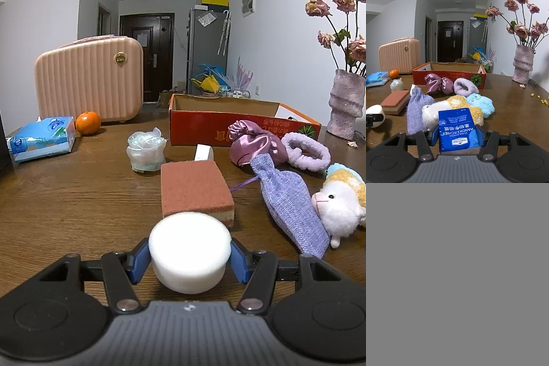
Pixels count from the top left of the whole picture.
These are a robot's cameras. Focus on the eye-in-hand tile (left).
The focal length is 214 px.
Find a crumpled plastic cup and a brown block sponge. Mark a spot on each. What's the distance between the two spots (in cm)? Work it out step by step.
Crumpled plastic cup: at (146, 152), depth ≈ 28.6 cm
Brown block sponge: at (194, 188), depth ≈ 22.1 cm
Difference in the image plane ≈ 8.2 cm
Depth difference = 28.6 - 22.1 = 6.5 cm
Total distance = sqrt(difference in the image plane^2 + depth difference^2) = sqrt(8.2^2 + 6.5^2) = 10.5 cm
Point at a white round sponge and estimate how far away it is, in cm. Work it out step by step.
Position in the image: (189, 251)
Opposite edges: (150, 253), (230, 253)
Span in pixels = 230 - 150 = 80 px
True span ≈ 5.0 cm
Distance = focal length * true span / span in pixels = 214 * 5.0 / 80 = 13.4 cm
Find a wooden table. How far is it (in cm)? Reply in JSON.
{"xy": [63, 205], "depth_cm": 24.1}
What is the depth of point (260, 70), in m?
1.669
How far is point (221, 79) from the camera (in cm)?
224.8
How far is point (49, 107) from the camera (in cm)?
45.6
